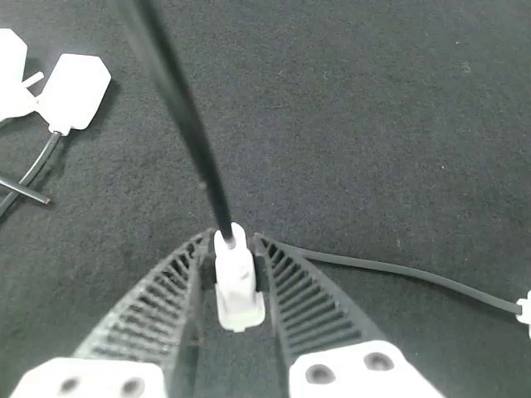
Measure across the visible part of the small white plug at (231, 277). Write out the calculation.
Actual span ≈ 1.2 cm
Endpoints: (217, 280), (255, 274)
Span in pixels = √((255 − 217)² + (280 − 274)²) = 38 px
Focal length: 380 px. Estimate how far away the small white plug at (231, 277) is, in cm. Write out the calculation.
Distance from the camera = focal length × actual span ÷ span in pixels = 380 × 1.2 ÷ 38 = 12.0 cm
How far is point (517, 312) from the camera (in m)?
0.189
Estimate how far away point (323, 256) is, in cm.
20.8
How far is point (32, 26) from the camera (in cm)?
29.4
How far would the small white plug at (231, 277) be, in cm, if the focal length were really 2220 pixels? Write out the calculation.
Distance from the camera = focal length × actual span ÷ span in pixels = 2220 × 1.2 ÷ 38 = 70.1 cm
